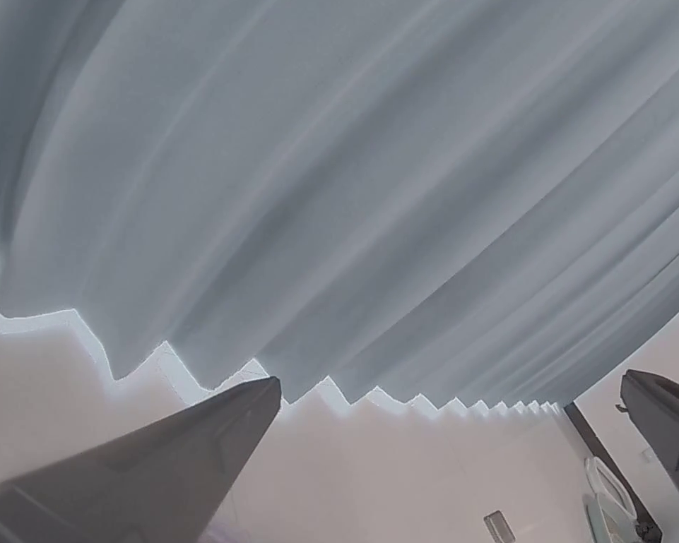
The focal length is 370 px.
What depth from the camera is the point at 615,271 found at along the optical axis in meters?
0.890

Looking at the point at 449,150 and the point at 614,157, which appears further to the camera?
the point at 614,157

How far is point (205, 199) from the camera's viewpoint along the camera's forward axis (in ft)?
1.502

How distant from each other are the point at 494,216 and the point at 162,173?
1.694 ft

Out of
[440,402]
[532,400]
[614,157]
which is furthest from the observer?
[532,400]

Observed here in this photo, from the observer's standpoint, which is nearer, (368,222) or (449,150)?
(449,150)

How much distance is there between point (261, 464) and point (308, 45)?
74.8cm

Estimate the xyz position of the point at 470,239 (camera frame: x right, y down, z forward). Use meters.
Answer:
(0.225, -0.052, 0.605)

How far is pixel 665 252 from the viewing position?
0.922 m

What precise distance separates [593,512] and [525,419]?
58.7cm

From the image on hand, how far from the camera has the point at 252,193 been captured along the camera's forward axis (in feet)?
1.394

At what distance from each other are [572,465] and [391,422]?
134.9 centimetres

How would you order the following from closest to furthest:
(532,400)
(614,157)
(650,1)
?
(650,1) → (614,157) → (532,400)

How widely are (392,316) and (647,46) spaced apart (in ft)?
2.223

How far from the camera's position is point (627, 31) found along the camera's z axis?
38.5cm

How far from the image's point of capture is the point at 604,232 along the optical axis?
72.2 centimetres

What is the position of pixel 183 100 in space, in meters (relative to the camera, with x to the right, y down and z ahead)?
(-0.205, -0.201, 0.425)

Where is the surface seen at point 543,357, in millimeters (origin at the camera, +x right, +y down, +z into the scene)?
(733, 349, 1221)

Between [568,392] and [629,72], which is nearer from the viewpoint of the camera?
[629,72]

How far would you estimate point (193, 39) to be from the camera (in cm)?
35.1

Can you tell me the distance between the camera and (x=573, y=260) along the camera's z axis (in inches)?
30.61

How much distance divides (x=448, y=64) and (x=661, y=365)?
244.5cm

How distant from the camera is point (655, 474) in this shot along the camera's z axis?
1619mm
